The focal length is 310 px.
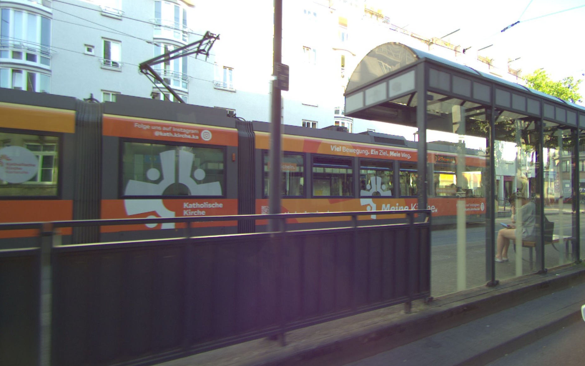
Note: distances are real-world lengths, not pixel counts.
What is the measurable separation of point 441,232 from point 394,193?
201 cm

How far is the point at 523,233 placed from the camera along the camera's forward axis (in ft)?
15.6

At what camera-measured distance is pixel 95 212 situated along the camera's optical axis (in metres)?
6.44

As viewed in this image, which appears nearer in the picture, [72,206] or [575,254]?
[575,254]

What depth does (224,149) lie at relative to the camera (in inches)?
302

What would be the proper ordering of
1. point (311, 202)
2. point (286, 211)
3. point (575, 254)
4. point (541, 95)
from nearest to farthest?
point (286, 211)
point (541, 95)
point (575, 254)
point (311, 202)

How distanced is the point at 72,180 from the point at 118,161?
0.90m

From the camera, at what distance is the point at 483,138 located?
3887 millimetres

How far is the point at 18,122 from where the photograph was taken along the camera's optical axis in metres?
5.82

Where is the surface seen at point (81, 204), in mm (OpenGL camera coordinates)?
(-4255, -407, -6307)

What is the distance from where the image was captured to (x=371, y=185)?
1011cm

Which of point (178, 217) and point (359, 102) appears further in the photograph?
point (178, 217)

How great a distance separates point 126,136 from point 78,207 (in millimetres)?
1683

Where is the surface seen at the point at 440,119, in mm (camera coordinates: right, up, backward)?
(2677, 1109, -5559)

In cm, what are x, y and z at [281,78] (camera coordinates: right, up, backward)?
(-8, 79, -243)

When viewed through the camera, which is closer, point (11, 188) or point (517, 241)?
point (517, 241)

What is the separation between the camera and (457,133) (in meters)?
3.64

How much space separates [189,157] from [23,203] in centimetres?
312

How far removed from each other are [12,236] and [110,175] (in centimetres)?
187

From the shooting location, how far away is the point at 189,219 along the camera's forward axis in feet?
23.9

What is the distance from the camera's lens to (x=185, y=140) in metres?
7.30

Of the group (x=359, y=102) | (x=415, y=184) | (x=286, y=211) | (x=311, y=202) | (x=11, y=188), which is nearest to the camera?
(x=286, y=211)

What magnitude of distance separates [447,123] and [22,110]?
26.0 ft
